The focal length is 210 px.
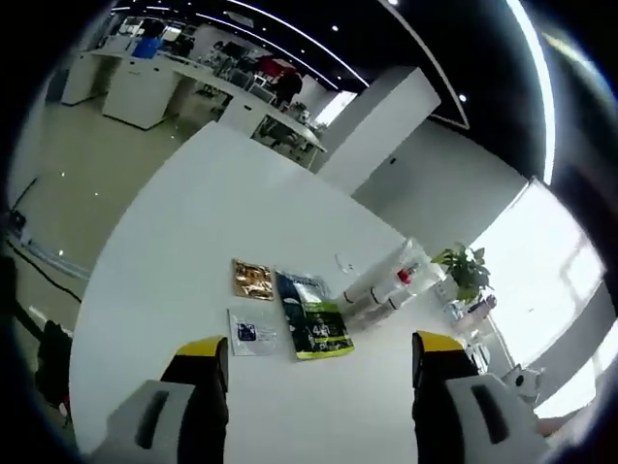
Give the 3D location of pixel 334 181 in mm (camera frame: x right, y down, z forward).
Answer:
(342, -703, 2754)

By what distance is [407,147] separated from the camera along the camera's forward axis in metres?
3.140

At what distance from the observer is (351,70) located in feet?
11.598

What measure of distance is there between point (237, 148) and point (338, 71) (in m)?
5.530

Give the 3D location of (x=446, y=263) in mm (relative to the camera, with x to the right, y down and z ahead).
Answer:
(781, 168, 966)

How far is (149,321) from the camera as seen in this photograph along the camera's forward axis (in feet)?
0.493

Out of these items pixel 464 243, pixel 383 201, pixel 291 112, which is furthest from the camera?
pixel 383 201

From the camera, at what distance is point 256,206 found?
0.440 m

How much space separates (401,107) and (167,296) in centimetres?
292.7

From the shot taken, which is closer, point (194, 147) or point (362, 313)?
point (362, 313)

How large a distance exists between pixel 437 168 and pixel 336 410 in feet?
10.884

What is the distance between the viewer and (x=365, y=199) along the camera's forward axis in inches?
138.12

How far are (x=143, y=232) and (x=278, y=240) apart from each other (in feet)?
0.833

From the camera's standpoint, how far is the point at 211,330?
0.193 m

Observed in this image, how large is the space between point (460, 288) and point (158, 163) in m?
2.365

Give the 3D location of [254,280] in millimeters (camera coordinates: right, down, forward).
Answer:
(-80, 70, 288)

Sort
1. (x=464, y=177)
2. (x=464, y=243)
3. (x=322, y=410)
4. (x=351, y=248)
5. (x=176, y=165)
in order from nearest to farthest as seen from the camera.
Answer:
1. (x=322, y=410)
2. (x=176, y=165)
3. (x=351, y=248)
4. (x=464, y=243)
5. (x=464, y=177)

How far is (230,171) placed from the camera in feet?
1.576

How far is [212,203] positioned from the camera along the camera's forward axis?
0.353 metres

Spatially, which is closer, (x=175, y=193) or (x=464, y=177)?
(x=175, y=193)

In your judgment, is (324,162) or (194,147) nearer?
(194,147)

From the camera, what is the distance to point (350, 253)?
1.861ft

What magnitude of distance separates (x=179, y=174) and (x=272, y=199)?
238mm
